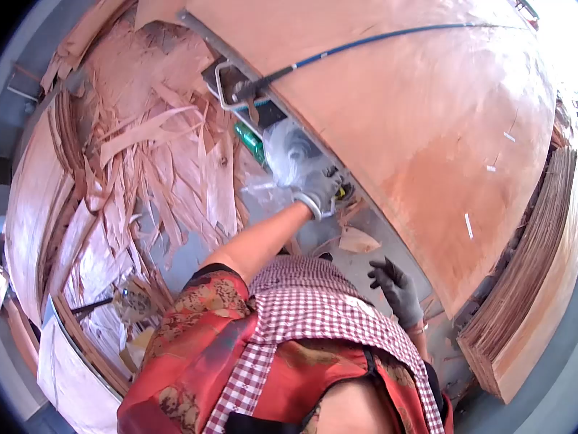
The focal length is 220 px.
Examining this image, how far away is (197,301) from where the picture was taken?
0.216 metres

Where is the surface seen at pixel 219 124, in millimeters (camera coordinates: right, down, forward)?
(-421, -544, 1205)

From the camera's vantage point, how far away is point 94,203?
124.6 centimetres

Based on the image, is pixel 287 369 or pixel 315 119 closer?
pixel 287 369

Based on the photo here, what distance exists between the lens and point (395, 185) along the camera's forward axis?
1.507 ft

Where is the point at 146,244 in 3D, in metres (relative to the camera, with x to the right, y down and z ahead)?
(-0.977, 0.181, 1.297)

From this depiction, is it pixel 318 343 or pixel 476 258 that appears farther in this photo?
pixel 476 258

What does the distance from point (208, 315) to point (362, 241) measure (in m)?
1.216

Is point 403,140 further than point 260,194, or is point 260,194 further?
point 260,194

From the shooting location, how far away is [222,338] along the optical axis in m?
0.150

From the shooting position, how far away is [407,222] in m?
0.459

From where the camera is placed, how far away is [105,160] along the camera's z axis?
4.081 ft

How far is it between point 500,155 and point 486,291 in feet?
5.065

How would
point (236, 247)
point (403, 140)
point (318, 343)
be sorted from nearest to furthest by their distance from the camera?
point (318, 343), point (236, 247), point (403, 140)

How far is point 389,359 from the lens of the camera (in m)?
0.195

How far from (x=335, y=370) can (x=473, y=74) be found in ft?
2.980

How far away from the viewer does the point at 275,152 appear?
23.76 inches

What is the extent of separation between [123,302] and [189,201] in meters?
0.881

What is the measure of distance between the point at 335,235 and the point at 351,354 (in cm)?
110.6

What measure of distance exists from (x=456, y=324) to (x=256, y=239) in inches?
74.51

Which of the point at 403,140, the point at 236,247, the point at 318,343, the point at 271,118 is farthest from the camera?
the point at 271,118

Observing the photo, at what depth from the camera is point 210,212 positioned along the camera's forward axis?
1267mm

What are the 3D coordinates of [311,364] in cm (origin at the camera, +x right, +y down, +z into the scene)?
(1.8, 13.2, 16.9)
